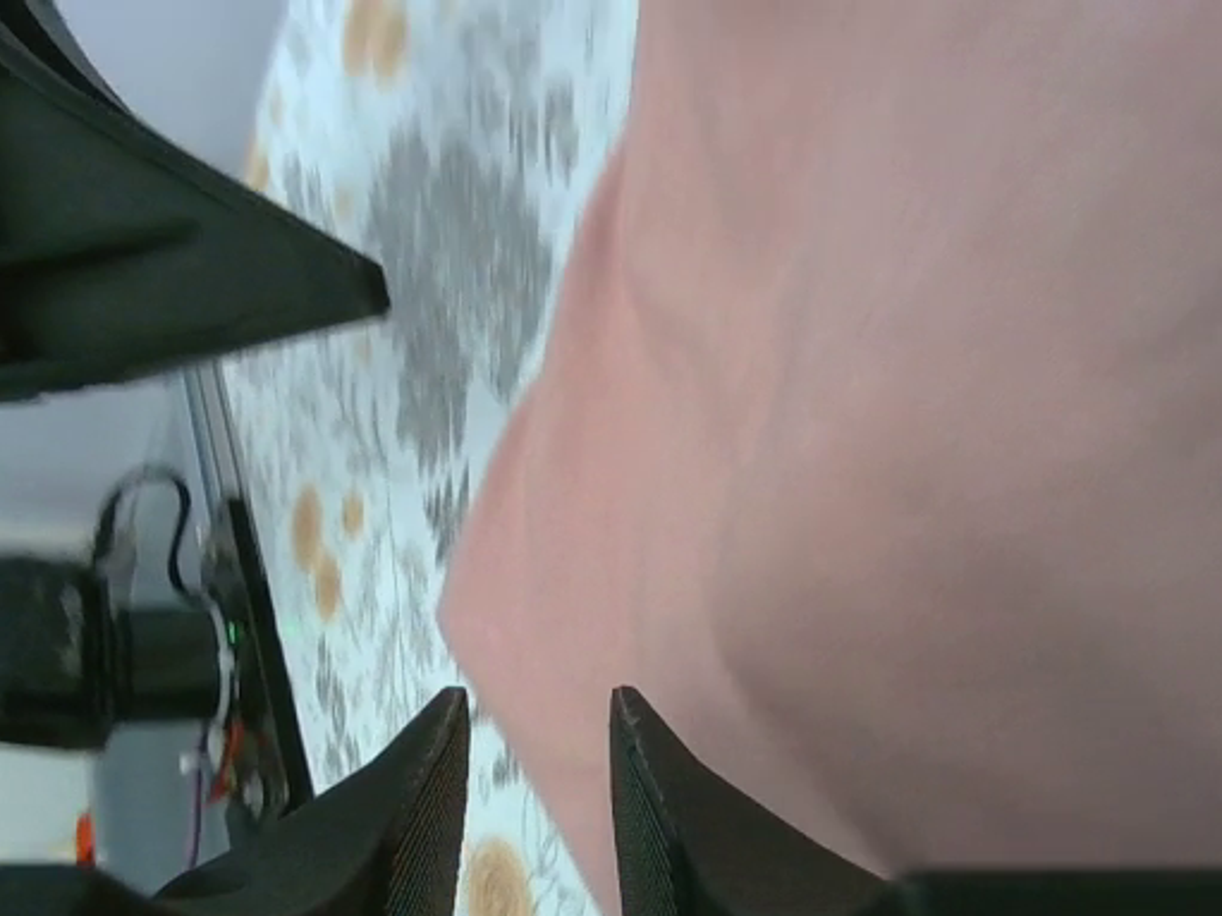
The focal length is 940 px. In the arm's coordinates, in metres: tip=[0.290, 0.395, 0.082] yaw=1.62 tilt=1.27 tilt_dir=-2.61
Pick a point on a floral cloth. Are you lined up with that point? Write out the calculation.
Floral cloth: at (441, 130)
Going straight down, the gripper lands at: (779, 707)
Gap right in the picture ≈ -0.150 m
Gap up in the picture ≈ 0.204 m
Picture right, in the arm's axes = (cos(yaw), sin(yaw)) = (cos(1.62), sin(1.62)) = (-0.049, 0.999)
Picture up, in the arm's axes = (-sin(yaw), cos(yaw)) = (-0.999, -0.049)
Move = gap right × picture right + gap up × picture up = -0.150 × (-0.049, 0.999) + 0.204 × (-0.999, -0.049) = (-0.196, -0.160) m
New position = tip + move = (0.290, 0.395) + (-0.196, -0.160) = (0.094, 0.235) m
Length of the move = √((-0.196)² + (-0.160)²) = 0.253 m
Lined up (within 0.02 m)? 0.253 ≥ 0.02, so no
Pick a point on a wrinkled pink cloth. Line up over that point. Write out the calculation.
Wrinkled pink cloth: at (905, 460)
Going straight down, the gripper lands at: (779, 707)
Gap right in the picture ≈ 0.032 m
Gap up in the picture ≈ 0.040 m
Picture right, in the arm's axes = (cos(yaw), sin(yaw)) = (cos(1.62), sin(1.62)) = (-0.049, 0.999)
Picture up, in the arm's axes = (-sin(yaw), cos(yaw)) = (-0.999, -0.049)
Move = gap right × picture right + gap up × picture up = 0.032 × (-0.049, 0.999) + 0.040 × (-0.999, -0.049) = (-0.042, 0.030) m
New position = tip + move = (0.290, 0.395) + (-0.042, 0.030) = (0.248, 0.425) m
Length of the move = √((-0.042)² + 0.030²) = 0.052 m
Already lined up (within 0.02 m)? 0.052 ≥ 0.02, so no
